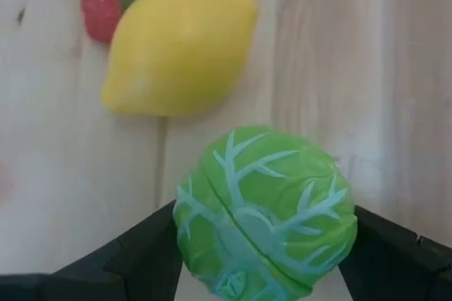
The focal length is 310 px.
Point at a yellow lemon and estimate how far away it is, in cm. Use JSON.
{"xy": [177, 51], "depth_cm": 9.4}
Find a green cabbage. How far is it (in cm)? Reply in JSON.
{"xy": [265, 220], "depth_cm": 7.4}
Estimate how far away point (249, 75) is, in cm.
13.0
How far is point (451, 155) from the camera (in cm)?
11.7
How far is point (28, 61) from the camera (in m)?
0.143
